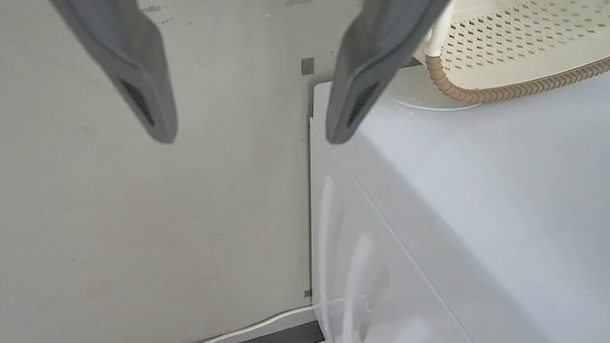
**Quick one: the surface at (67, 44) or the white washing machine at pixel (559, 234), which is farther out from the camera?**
the surface at (67, 44)

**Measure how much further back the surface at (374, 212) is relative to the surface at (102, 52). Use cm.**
approx. 27.7 cm

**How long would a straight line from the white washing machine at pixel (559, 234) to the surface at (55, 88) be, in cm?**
approx. 44.9 cm

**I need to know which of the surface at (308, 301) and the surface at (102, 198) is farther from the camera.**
the surface at (308, 301)

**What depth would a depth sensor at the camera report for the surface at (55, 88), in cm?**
approx. 36.3 cm

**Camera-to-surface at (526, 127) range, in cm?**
approx. 34.0 cm

